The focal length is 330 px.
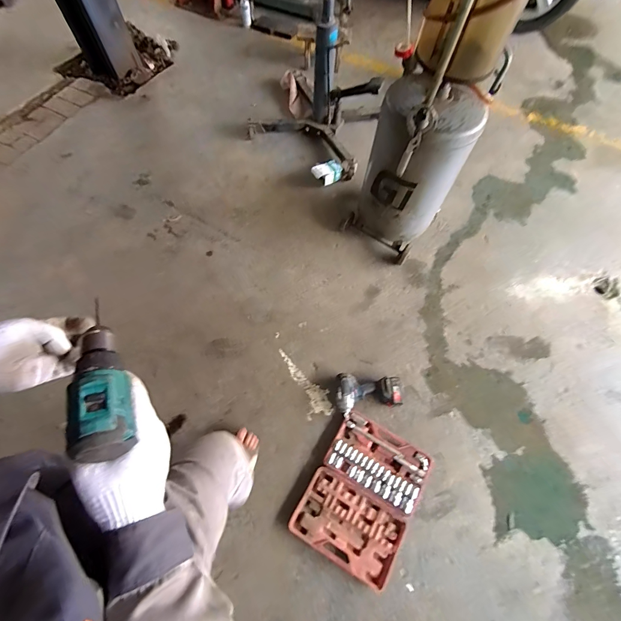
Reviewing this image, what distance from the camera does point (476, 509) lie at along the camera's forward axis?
1265mm

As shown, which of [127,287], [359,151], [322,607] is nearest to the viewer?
[322,607]

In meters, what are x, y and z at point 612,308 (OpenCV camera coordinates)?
(1.483, -0.010, 1.638)

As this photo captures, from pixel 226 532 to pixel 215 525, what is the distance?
2.545ft

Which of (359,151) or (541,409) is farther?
(359,151)

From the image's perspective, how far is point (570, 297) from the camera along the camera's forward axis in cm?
164.4

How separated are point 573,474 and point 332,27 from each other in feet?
7.301

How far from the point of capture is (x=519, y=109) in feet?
7.413

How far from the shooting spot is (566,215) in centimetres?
187.5

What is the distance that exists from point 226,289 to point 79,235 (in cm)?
86.2

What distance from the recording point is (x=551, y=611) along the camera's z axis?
1143 millimetres

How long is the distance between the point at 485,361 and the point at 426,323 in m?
0.307

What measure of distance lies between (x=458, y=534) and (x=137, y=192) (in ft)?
7.241

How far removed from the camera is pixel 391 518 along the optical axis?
1.227 metres

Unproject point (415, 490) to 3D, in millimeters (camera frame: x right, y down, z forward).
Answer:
(398, 682, 1264)

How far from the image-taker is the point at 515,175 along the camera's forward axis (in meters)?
1.992

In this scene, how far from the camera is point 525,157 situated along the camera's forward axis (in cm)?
209.1

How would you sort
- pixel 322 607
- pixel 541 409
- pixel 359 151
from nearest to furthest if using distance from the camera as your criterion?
1. pixel 322 607
2. pixel 541 409
3. pixel 359 151

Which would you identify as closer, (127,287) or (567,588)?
(567,588)

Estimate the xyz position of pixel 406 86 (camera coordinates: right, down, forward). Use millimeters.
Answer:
(336, -783, 1165)

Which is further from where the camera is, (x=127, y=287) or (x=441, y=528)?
(x=127, y=287)

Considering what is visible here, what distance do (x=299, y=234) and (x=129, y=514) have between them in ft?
5.095

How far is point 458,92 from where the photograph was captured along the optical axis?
3.799ft
